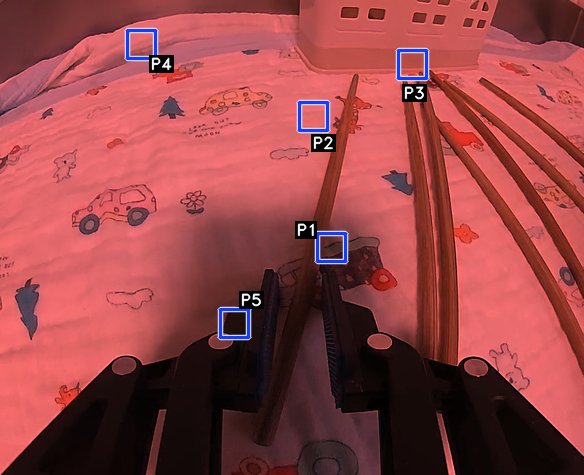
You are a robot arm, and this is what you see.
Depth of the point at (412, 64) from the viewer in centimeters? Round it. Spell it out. twenty-three centimetres
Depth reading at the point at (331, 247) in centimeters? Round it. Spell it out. fourteen centimetres
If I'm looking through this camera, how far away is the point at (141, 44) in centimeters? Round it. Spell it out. twenty-three centimetres
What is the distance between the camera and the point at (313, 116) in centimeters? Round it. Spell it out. nineteen centimetres
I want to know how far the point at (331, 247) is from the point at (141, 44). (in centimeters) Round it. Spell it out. twenty-six centimetres
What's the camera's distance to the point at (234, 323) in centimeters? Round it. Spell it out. nine centimetres
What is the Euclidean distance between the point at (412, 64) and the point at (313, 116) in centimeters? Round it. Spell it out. twelve centimetres
